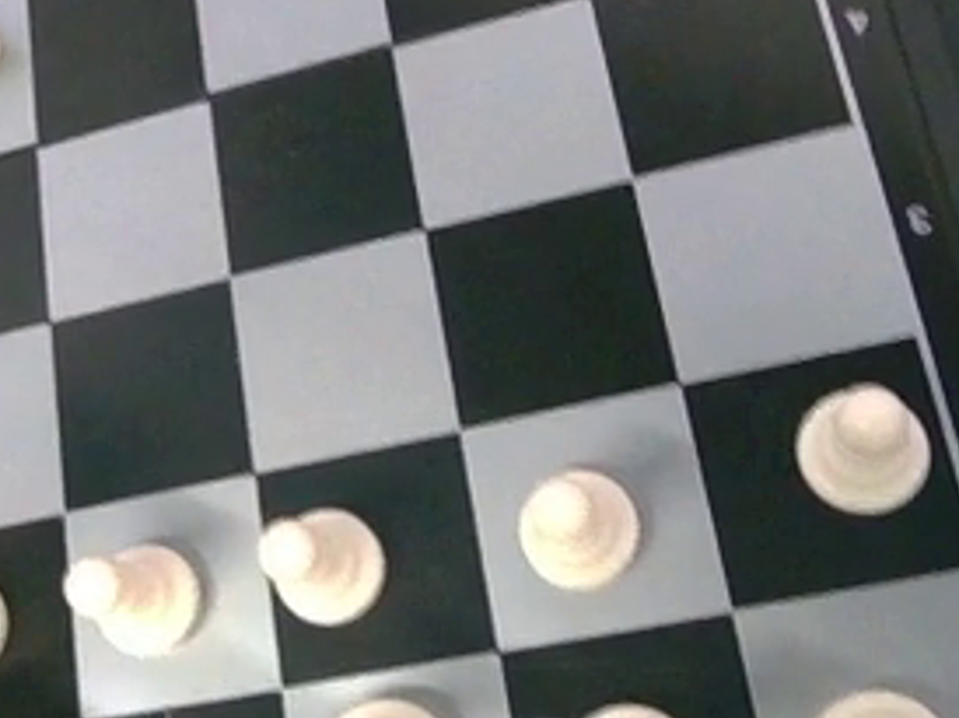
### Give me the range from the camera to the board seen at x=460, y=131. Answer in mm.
~211 millimeters.

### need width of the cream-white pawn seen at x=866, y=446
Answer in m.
~0.016 meters.

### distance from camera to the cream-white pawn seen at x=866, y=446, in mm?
~170 millimeters.

